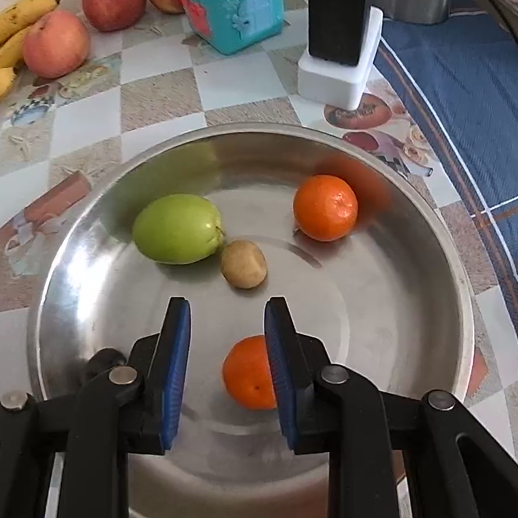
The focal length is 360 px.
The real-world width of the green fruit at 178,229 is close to 5.0 cm.
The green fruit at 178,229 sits 18.7 cm from the camera.
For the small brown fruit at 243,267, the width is 2.4 cm.
